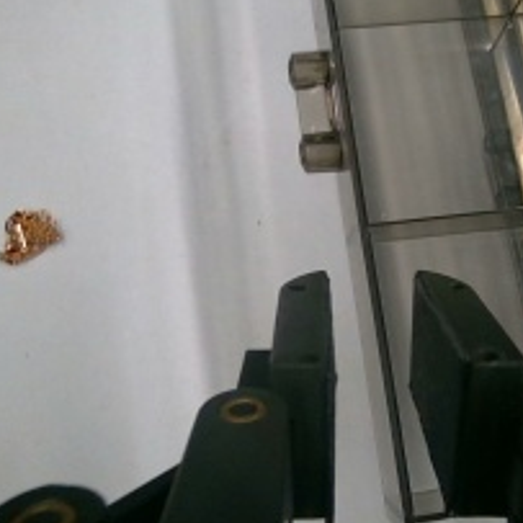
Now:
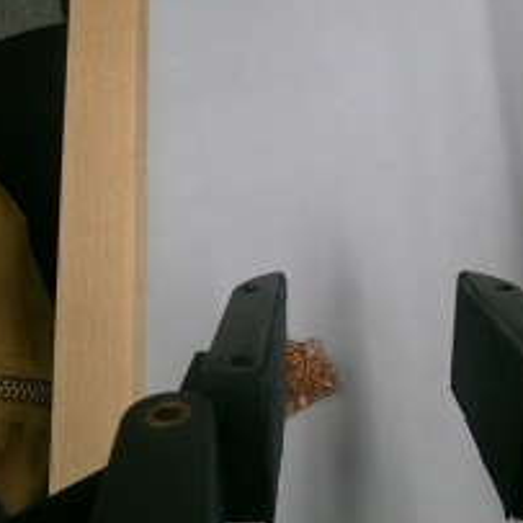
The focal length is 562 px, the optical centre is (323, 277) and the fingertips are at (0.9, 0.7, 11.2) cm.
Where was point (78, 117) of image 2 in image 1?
out of view
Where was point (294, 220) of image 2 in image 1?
[30, 131]
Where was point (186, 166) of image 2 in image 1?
out of view
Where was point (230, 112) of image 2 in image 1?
out of view
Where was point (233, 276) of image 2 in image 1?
out of view
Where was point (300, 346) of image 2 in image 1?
[33, 213]
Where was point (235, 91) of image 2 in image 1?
out of view
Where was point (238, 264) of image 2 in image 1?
out of view
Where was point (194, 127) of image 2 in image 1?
out of view
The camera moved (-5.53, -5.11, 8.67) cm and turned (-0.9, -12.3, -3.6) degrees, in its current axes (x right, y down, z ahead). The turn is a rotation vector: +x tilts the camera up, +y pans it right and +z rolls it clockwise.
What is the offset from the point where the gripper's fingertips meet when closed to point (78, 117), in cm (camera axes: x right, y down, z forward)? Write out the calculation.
In image 1: out of view, so can't triangulate
Estimated depth ≈ 18.2 cm
Right of the camera = (x − centre x) × depth ÷ focal length = (78 − 323) × 18.2 ÷ 562 = -7.9 cm
Down from the camera = (y − centre y) × depth ÷ focal length = (117 − 277) × 18.2 ÷ 562 = -5.2 cm
Offset = (right, down, depth) − fingertips = (-7.9, -5.2, 18.2) − (0.9, 0.7, 11.2) = (-8.8, -5.9, 7.0) cm
Between the fingers? no
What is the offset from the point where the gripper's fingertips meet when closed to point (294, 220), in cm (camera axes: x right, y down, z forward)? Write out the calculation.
In image 1: (30, 131)
Lens distortion: small
Corrected for the turn = (30, 131) rotated by (0.9, 12.3, 3.6) degrees = (178, 120)
Parallax in x = 178 − 294 = -116 px
Pixels from centre = 178 − 323 = -145 px
Depth = (focal length × move right − pixels from centre × move ahead) ÷ parallax = (562 × (-5.53) − (-145) × 8.67) ÷ (-116) = (-3107.86 − (-1257.15)) ÷ (-116) = -1850.71 ÷ (-116) = 16.0 cm
Right of the camera = (x − centre x) × depth ÷ focal length = (294 − 323) × 16.0 ÷ 562 = -0.8 cm
Down from the camera = (y − centre y) × depth ÷ focal length = (220 − 277) × 16.0 ÷ 562 = -1.6 cm
Offset = (right, down, depth) − fingertips = (-0.8, -1.6, 16.0) − (0.9, 0.7, 11.2) = (-1.7, -2.3, 4.8) cm
Between the fingers? no
